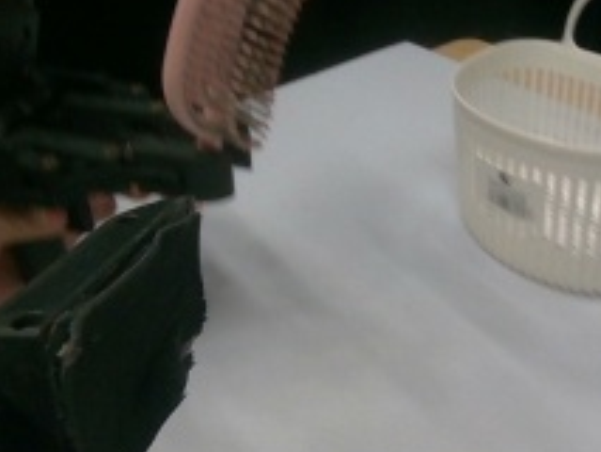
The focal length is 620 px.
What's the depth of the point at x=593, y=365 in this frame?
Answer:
It's 29.7 cm away.
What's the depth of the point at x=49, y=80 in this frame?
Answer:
It's 30.3 cm away.
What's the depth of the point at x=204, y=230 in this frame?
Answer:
It's 44.9 cm away.
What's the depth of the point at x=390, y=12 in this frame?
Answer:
It's 157.3 cm away.
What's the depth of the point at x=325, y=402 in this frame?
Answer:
It's 31.2 cm away.
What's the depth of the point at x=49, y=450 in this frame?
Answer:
It's 7.0 cm away.
